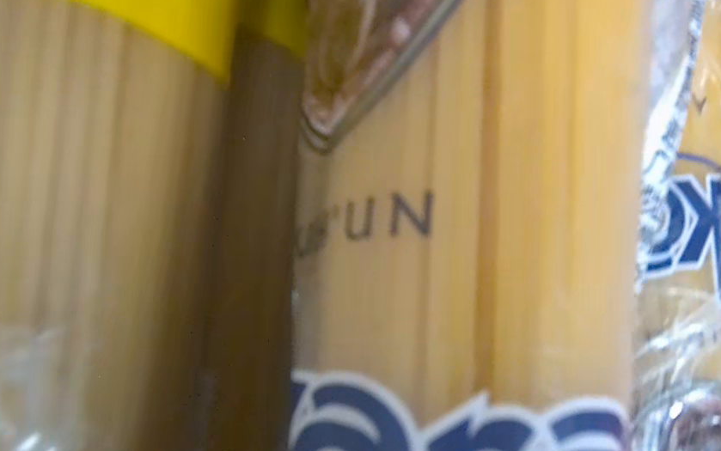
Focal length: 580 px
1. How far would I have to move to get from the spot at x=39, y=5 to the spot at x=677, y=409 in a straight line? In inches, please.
About 4.4 in apart.
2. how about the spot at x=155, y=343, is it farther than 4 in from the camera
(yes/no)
no
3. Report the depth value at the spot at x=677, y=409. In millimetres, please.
The depth is 99 mm.
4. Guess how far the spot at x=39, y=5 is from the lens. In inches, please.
I'd estimate 2.7 in.
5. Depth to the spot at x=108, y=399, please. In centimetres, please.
Estimated at 6.6 cm.
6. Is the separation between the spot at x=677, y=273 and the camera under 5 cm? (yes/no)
no
